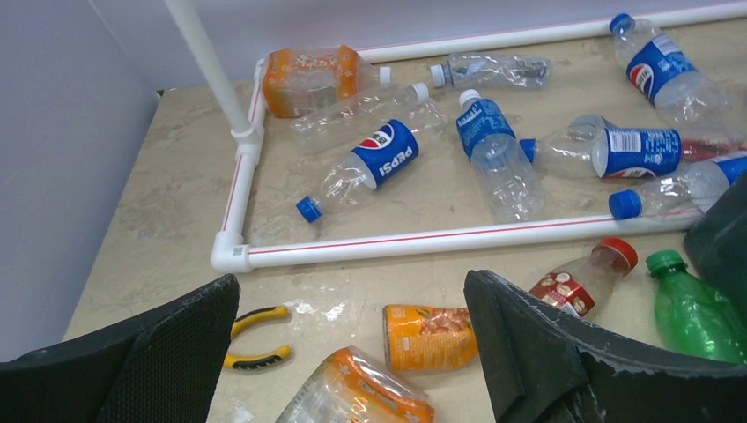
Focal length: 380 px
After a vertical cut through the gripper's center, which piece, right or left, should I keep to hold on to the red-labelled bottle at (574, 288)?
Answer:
Right.
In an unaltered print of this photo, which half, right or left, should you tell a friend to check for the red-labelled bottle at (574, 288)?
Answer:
Right.
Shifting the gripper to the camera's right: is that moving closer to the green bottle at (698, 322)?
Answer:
Yes.
